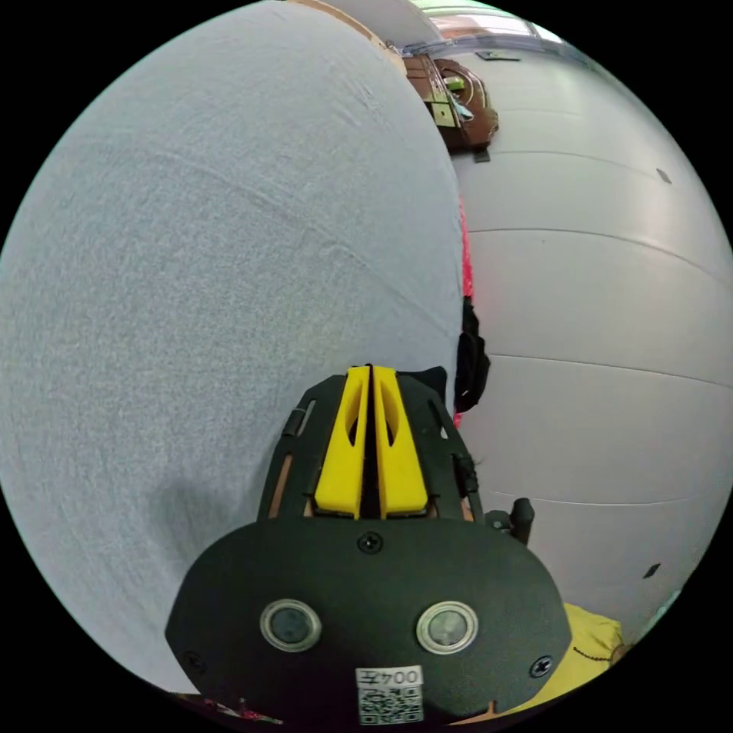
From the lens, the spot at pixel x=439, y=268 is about 16.7 in away.
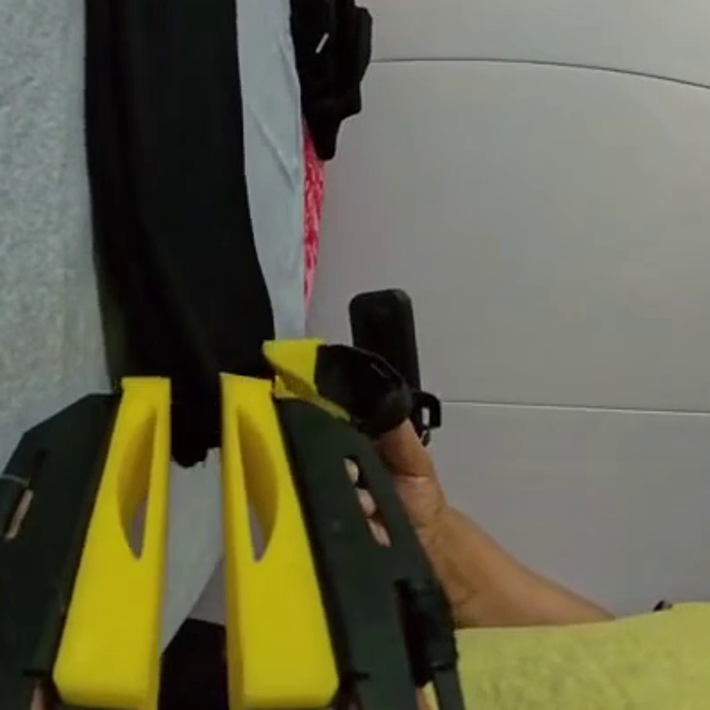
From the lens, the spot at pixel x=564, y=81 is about 36.3 in away.
